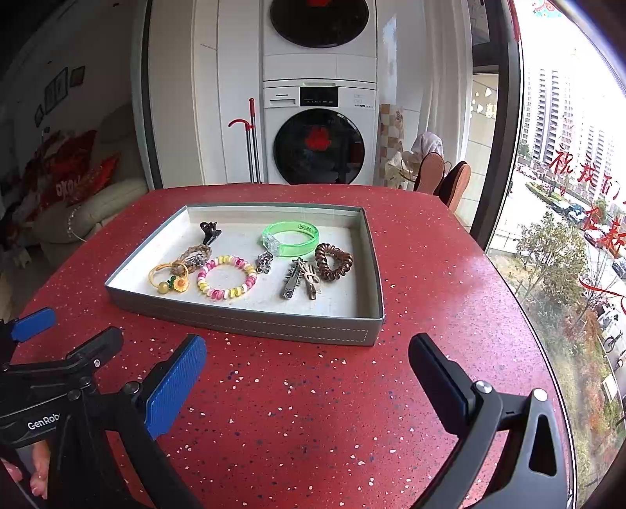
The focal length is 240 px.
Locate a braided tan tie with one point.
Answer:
(194, 253)

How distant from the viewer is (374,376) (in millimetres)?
172

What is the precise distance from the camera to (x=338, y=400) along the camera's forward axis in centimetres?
15.7

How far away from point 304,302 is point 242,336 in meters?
0.07

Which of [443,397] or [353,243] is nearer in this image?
[443,397]

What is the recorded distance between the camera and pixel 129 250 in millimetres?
323

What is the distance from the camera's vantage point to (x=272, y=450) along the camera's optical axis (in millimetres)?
126

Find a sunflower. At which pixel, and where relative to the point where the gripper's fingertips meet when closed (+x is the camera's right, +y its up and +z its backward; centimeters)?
(170, 278), offset (-15.6, 2.4, -11.4)

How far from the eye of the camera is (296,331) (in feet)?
0.62

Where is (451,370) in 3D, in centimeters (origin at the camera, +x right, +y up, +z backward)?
(5.4, -3.8, -7.2)

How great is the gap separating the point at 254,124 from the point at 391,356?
1.13 m

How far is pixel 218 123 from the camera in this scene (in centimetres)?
111.3

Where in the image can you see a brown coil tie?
(333, 261)

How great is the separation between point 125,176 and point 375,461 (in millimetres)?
1696

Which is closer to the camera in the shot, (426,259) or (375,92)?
(426,259)

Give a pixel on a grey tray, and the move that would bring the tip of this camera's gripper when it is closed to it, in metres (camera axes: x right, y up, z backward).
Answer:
[250,323], offset (-0.047, -0.009, -0.061)

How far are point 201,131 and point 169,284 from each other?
1040mm

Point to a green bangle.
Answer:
(290, 237)

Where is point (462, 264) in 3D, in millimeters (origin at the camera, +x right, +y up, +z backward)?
(216, 4, -285)

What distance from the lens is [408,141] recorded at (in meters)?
1.17

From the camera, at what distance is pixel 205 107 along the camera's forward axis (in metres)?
0.93

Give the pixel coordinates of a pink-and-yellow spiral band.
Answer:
(227, 277)

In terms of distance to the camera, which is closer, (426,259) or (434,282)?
(434,282)
